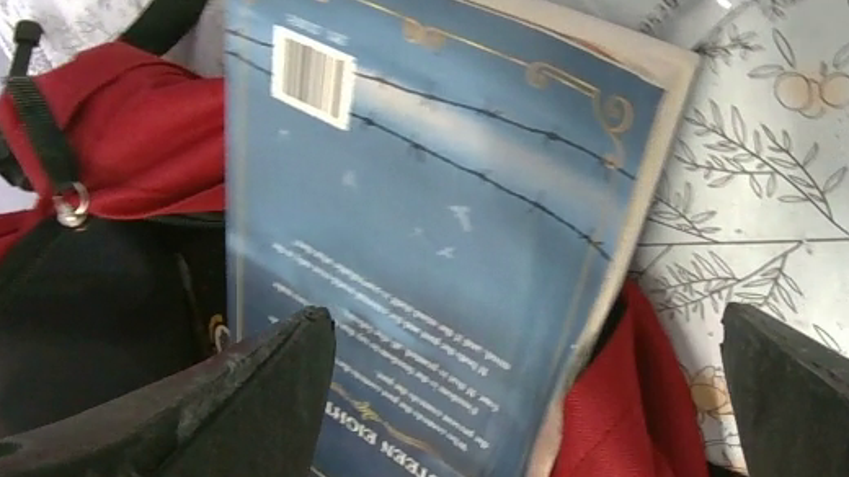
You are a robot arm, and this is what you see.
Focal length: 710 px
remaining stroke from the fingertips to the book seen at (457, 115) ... 6.5 cm
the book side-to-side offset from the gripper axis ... 1.9 cm left
